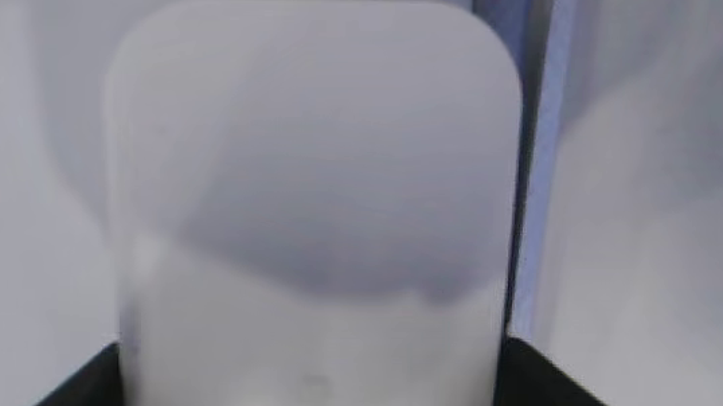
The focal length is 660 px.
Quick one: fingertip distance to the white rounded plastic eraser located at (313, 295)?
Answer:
Roughly 31 millimeters
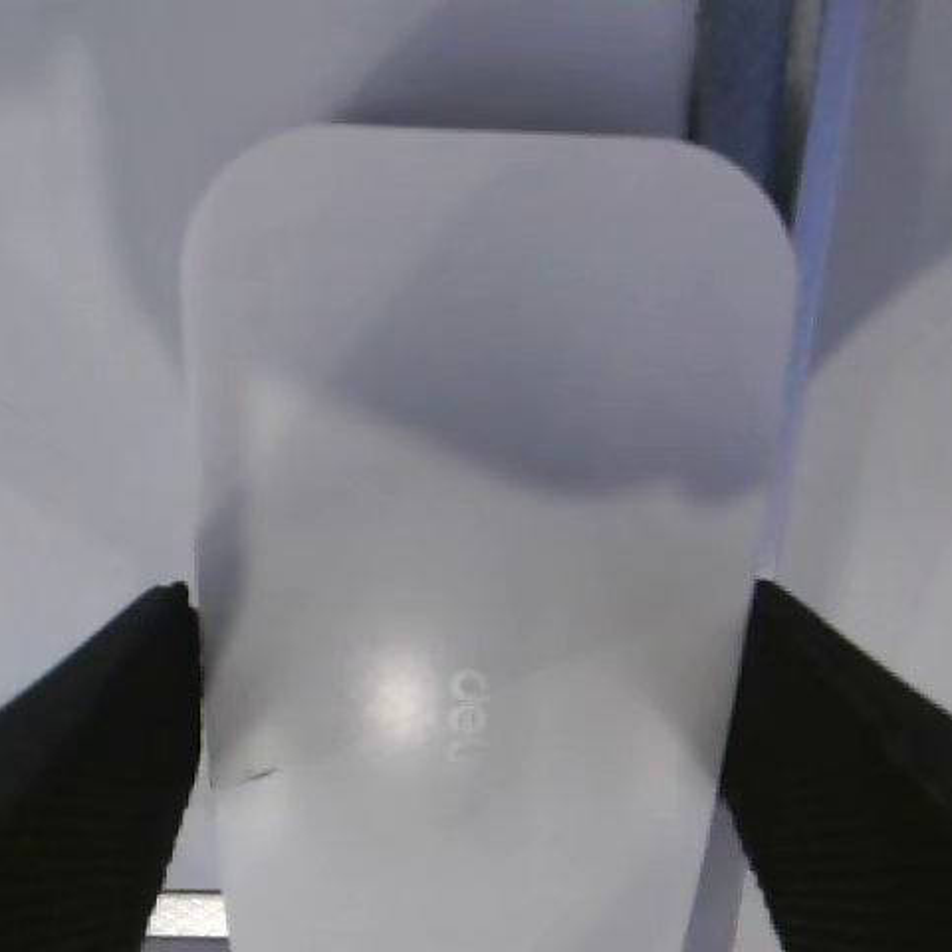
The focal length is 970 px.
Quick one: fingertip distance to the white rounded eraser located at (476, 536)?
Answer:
Roughly 24 millimeters
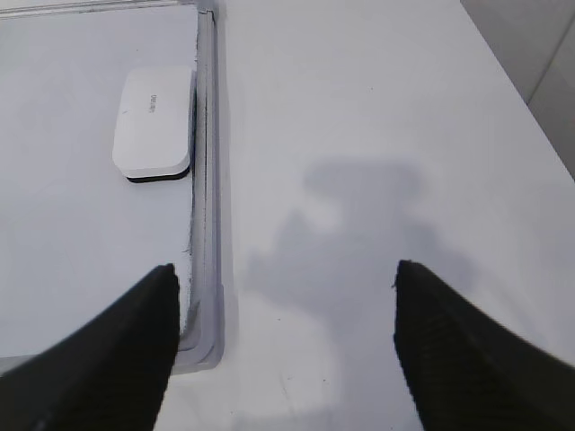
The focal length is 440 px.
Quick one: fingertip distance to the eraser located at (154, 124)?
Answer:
Roughly 293 millimeters
